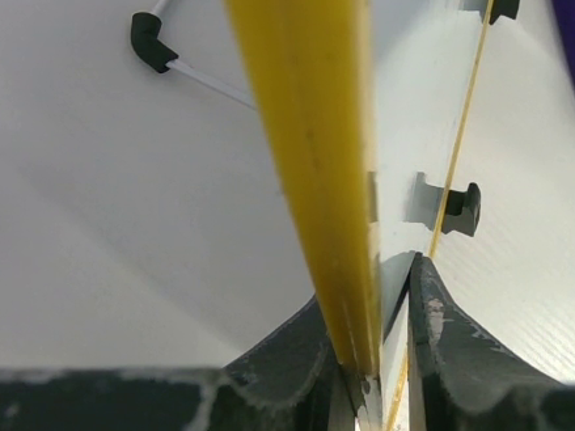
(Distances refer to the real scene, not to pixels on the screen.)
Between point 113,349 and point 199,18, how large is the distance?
0.14 meters

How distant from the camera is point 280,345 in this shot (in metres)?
0.09

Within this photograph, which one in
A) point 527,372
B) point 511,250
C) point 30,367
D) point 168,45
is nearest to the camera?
point 527,372

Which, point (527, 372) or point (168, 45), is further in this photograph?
point (168, 45)

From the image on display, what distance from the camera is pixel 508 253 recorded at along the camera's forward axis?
29.3 centimetres

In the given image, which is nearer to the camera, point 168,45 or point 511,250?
point 168,45

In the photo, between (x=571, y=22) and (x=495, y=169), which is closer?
(x=495, y=169)

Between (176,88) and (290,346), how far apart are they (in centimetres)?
17.9

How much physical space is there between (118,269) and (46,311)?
2.6cm

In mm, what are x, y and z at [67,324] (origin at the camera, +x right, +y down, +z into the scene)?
(-73, 37, 208)

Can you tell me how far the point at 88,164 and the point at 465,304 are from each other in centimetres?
18.0

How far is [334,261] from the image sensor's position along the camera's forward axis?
0.07 meters

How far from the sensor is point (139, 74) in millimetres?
240

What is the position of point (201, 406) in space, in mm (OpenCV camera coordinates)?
(-5, 11, 35)

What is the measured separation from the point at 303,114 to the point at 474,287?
0.818ft

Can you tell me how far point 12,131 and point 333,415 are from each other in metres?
0.18

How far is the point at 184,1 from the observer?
0.840 ft

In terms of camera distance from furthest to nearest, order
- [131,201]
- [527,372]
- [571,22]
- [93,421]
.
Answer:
[571,22] → [131,201] → [527,372] → [93,421]

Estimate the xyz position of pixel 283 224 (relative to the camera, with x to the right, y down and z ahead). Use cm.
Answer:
(-0.1, 0.4, 24.7)

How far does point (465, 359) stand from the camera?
3.04 inches

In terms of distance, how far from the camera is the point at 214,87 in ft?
0.82

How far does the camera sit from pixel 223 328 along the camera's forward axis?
22.6 cm

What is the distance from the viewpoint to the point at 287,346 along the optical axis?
0.288ft
